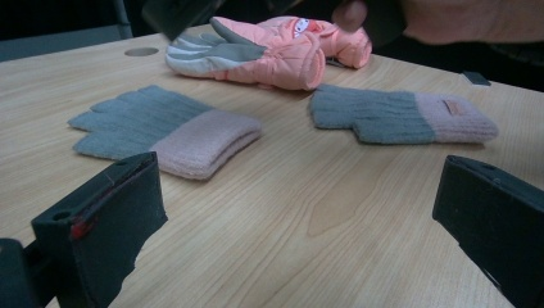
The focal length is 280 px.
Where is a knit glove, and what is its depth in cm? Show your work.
Location: (402, 116)
Edges: (309, 111), (497, 126)
Apparent size = √((497 - 309)² + (126 - 111)²) = 189 px
Actual size ≈ 16.7 cm
Distance from the camera = focal length × actual size / apparent size = 280 × 16.7 / 189 = 24.7 cm
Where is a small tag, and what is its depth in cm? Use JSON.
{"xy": [452, 107], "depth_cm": 26.9}
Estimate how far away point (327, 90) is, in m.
0.31
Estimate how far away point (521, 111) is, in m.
0.30
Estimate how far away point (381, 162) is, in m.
0.21
